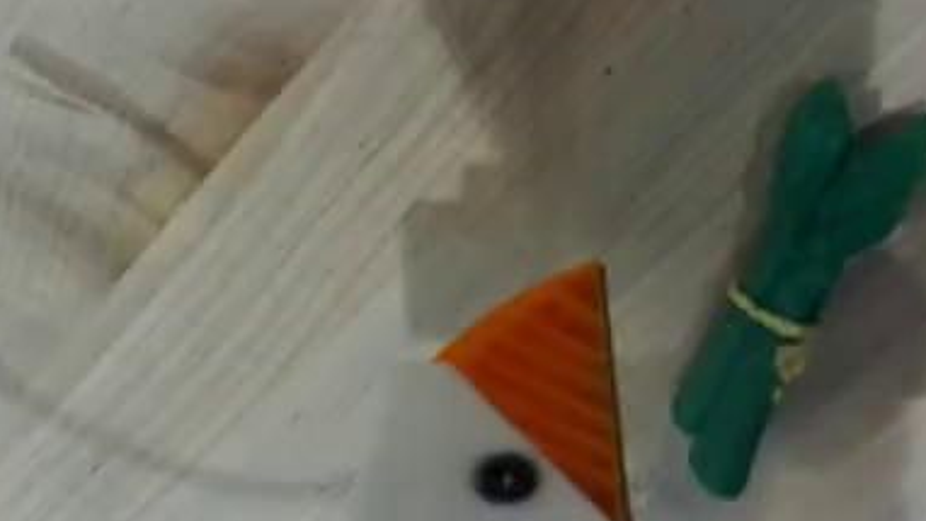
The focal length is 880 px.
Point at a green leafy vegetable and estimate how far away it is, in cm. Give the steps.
Location: (798, 284)
Edge pixels: (686, 435), (868, 126)
Apparent size = √((868 - 686)² + (435 - 126)²) = 359 px
Physical size ≈ 8.7 cm
Distance from the camera = focal length × physical size / apparent size = 880 × 8.7 / 359 = 21.3 cm
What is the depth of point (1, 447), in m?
0.227
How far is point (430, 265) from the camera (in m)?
0.214
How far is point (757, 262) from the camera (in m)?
0.208
